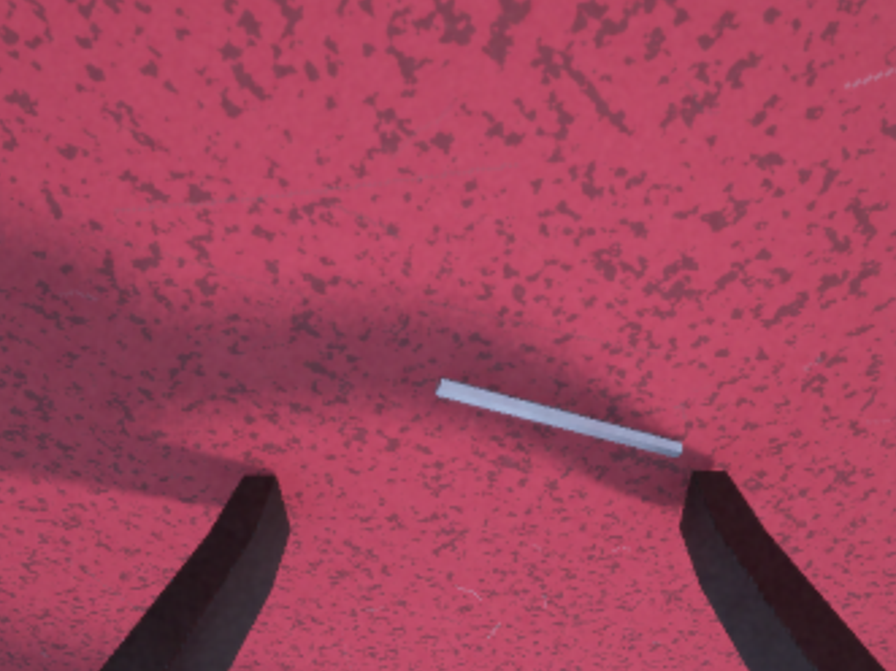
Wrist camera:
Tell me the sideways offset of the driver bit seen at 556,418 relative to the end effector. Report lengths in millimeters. Right by 13 millimeters.
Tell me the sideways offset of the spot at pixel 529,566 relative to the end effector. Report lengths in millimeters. Right by 12 millimeters.
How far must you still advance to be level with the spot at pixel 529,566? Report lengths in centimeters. Approximately 0.8 centimeters.
